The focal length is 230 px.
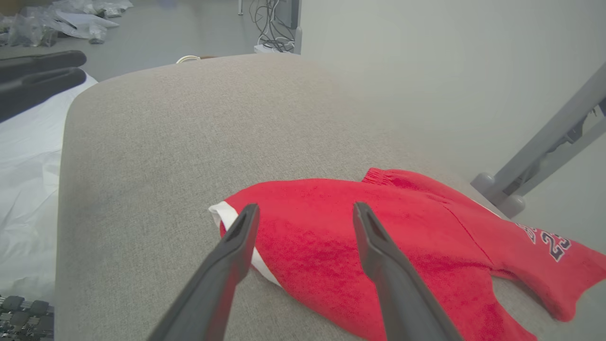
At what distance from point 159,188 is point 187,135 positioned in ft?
0.289

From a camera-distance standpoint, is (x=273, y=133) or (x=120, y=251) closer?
(x=120, y=251)

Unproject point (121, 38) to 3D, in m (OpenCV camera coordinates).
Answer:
(-1.148, -0.831, 1.437)

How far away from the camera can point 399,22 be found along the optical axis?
0.616m

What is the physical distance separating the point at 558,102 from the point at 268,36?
67.44 inches

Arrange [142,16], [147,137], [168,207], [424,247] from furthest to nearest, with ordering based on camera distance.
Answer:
[142,16] > [147,137] > [168,207] > [424,247]

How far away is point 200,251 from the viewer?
8.53 inches

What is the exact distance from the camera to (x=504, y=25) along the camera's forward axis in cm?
42.7

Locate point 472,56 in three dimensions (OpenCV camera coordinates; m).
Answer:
(0.365, -0.242, 0.492)

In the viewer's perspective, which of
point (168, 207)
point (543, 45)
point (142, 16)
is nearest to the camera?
point (168, 207)

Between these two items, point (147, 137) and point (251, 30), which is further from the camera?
point (251, 30)

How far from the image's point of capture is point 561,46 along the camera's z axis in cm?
36.7

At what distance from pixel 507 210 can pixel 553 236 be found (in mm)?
367

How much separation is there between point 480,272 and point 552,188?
1.398ft

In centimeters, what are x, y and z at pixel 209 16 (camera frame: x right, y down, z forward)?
(-70.8, -115.5, 174.7)

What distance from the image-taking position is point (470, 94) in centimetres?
52.1

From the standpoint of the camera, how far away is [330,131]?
35.9 cm

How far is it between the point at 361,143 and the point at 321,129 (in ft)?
0.208

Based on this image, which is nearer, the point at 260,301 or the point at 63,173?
the point at 260,301

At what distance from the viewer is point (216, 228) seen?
23.1cm

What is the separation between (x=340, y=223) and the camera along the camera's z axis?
18.5 cm

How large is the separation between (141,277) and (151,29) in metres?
1.934

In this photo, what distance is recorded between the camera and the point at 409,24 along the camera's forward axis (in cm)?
59.5
